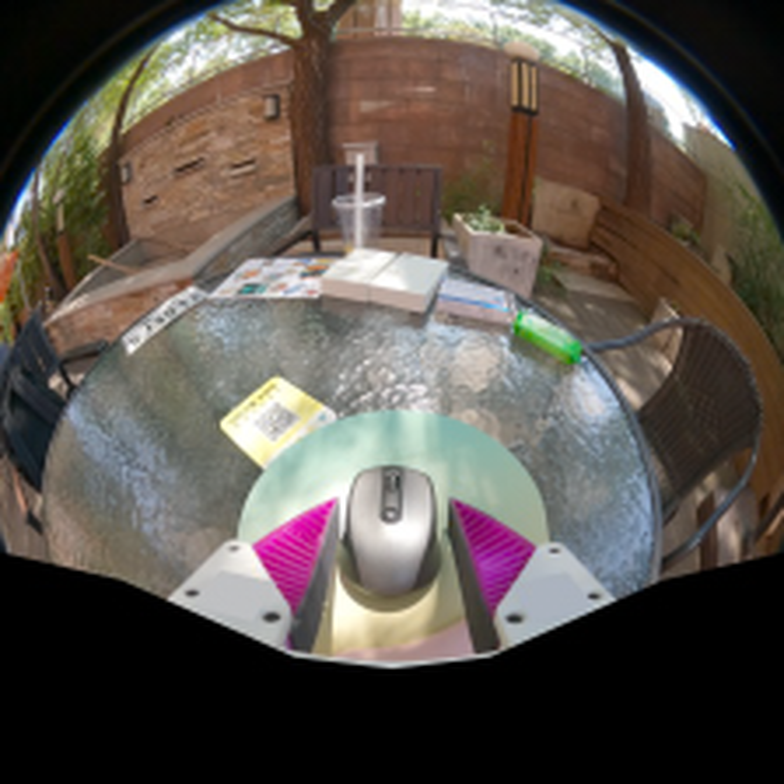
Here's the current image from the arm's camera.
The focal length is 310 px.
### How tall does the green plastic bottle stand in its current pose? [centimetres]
1.9 cm

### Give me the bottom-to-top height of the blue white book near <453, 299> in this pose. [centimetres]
1.9 cm

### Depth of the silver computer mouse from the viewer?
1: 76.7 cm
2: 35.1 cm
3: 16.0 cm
3

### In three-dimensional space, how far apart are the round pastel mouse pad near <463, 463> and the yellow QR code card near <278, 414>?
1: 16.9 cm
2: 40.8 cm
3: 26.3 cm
1

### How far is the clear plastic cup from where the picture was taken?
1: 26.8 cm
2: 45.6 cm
2

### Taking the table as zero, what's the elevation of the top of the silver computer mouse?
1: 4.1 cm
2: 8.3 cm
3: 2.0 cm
1

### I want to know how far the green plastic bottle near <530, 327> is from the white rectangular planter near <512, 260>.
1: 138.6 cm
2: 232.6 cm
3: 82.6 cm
1

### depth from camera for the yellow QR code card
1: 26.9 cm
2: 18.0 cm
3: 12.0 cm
1

